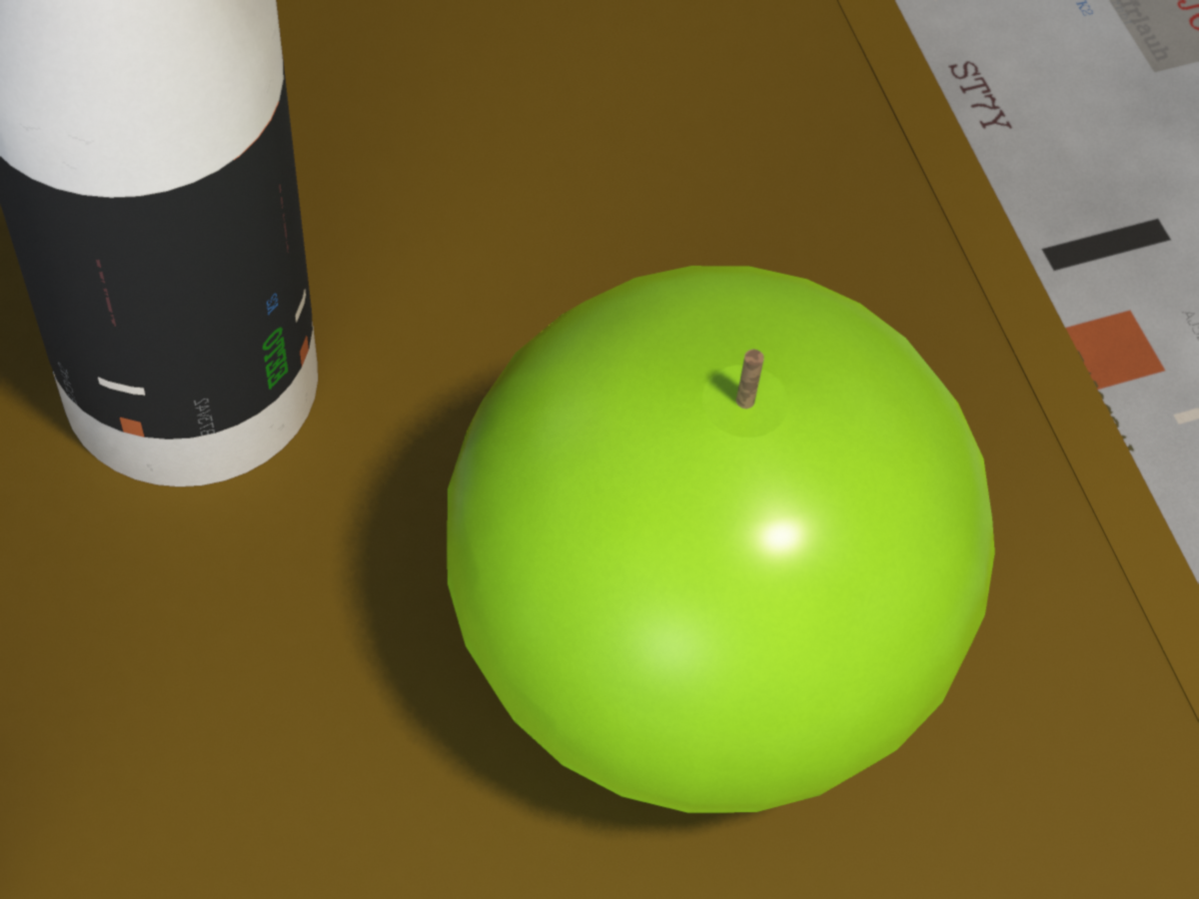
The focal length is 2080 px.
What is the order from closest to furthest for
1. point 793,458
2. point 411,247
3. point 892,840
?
point 793,458 → point 892,840 → point 411,247

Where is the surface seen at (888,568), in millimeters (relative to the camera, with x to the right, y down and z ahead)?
(38, 16, 271)

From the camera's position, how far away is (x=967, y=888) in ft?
1.04

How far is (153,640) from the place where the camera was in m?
0.33

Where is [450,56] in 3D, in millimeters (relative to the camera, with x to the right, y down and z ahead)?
(-29, -76, 400)

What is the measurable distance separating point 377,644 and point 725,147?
12.1cm

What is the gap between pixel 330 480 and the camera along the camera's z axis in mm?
349

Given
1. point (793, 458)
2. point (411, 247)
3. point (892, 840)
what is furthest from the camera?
point (411, 247)

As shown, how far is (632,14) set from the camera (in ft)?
1.34

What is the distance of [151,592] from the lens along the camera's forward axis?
336 millimetres

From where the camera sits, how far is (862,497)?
0.888ft

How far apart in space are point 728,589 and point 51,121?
0.11 m

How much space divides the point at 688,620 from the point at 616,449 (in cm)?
2.4

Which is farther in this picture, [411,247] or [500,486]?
[411,247]

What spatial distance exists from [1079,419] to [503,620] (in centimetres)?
13.0

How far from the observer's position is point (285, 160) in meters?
0.30

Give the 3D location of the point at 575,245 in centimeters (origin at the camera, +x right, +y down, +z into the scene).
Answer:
(-0.4, -3.7, 37.7)

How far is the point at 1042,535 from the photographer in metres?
0.35

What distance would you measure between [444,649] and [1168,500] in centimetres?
33.7

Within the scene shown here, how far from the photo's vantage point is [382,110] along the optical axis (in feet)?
1.28

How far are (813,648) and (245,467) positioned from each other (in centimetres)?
11.9

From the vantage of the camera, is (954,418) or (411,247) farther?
(411,247)
